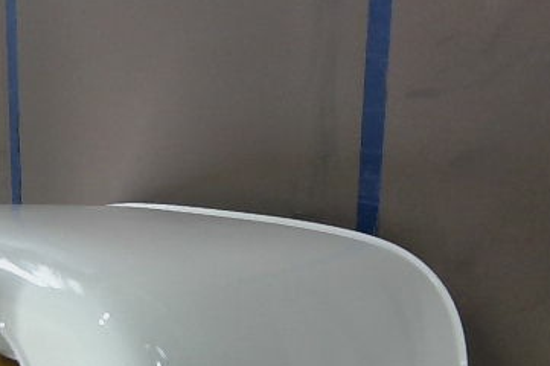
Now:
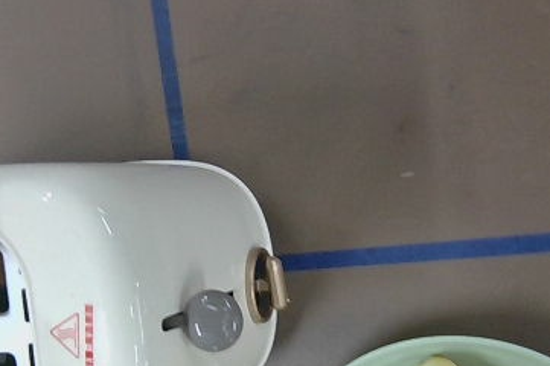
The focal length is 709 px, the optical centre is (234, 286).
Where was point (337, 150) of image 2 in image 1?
out of view
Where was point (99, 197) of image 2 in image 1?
[161, 338]
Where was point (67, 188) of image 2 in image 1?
[117, 311]
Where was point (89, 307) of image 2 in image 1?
out of view
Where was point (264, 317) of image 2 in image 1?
out of view
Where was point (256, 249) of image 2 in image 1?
out of view
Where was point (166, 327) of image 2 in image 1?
out of view
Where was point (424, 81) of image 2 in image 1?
out of view
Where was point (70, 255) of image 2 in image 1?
out of view
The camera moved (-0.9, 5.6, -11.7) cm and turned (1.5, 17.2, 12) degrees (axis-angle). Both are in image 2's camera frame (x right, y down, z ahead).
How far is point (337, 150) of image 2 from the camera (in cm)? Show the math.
Match in image 1: out of view, so can't triangulate
Estimated depth ≈ 38.3 cm
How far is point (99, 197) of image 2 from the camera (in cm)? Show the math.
Match in image 1: (161, 338)
Lens distortion: small
Without the rotation = (161, 338) rotated by (-1.5, -17.2, -12) degrees = (-51, 400)
Disparity in y = 400 - 197 = 203 px
Pixels from centre = 400 - 286 = 114 px
Depth = (focal length · move down - pixels from centre · move ahead) / disparity = (709 · 5.6 - 114 · (-11.7)) / 203 = (3970.4 - (-1333.8)) / 203 = 5304.2 / 203 = 26.1 cm
